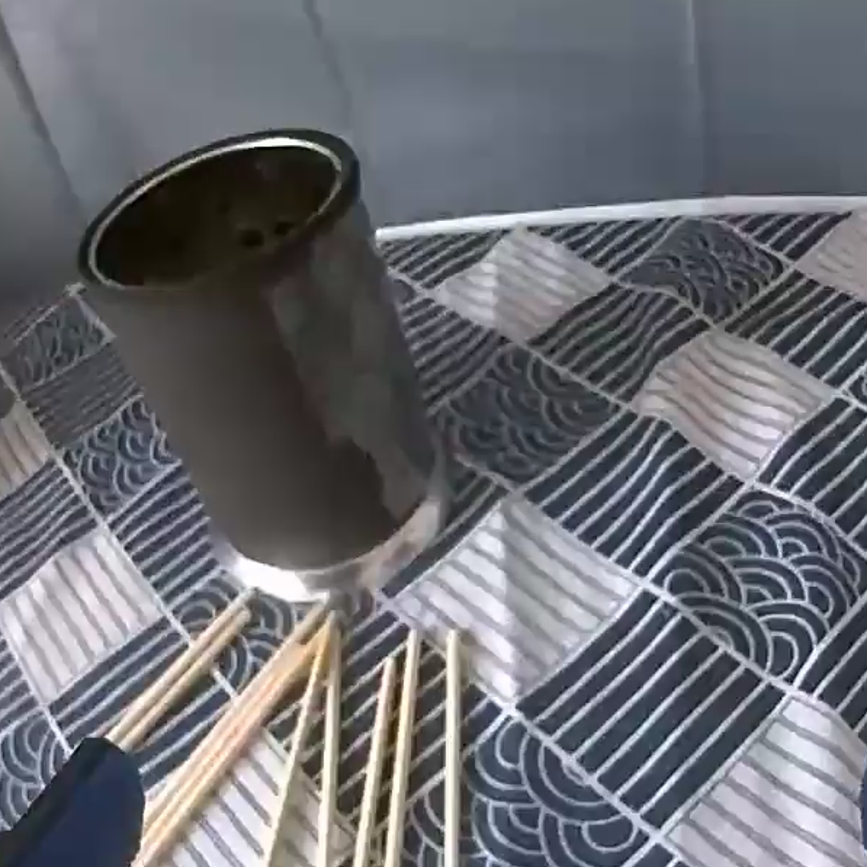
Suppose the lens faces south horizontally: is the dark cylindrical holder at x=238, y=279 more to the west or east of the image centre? East.
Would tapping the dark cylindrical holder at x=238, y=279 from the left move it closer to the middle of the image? Yes.
